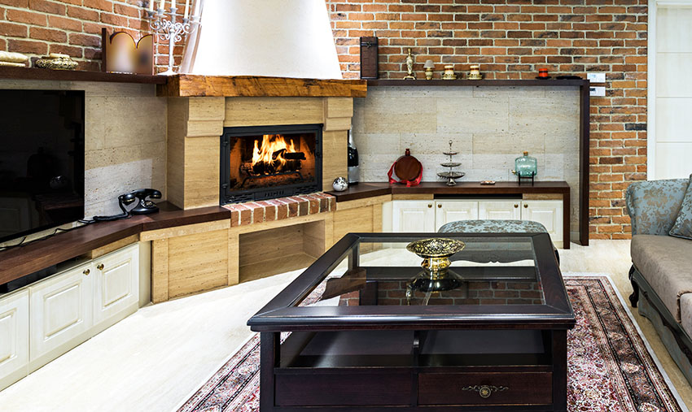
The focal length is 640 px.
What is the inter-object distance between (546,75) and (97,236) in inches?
158

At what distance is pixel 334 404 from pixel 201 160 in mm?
2731

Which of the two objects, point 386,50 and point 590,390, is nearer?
point 590,390

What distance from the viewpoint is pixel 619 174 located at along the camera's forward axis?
591cm

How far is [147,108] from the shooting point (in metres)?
4.53

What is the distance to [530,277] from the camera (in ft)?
8.66

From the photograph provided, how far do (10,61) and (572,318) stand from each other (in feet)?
9.25

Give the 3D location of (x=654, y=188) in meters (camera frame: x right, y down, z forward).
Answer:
(1.84, -0.10, 3.83)

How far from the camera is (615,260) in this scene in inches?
203

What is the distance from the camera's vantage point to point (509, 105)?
232 inches

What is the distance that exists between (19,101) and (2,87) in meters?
0.25

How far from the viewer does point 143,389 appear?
9.09ft

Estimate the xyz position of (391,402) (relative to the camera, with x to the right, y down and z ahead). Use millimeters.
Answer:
(151, 659, 2148)

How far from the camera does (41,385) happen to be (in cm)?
284

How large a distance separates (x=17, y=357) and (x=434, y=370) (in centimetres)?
192

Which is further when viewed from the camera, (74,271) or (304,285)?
(74,271)

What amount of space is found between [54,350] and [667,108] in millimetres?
5403

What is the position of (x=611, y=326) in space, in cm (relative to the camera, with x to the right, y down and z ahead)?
(146, 66, 353)

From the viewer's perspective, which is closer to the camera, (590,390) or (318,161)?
(590,390)

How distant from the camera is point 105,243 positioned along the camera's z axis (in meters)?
3.54

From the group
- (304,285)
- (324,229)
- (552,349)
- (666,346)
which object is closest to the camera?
(552,349)

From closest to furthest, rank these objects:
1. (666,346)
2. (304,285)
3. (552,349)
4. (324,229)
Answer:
(552,349), (304,285), (666,346), (324,229)

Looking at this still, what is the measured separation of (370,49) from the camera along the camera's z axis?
5648 millimetres
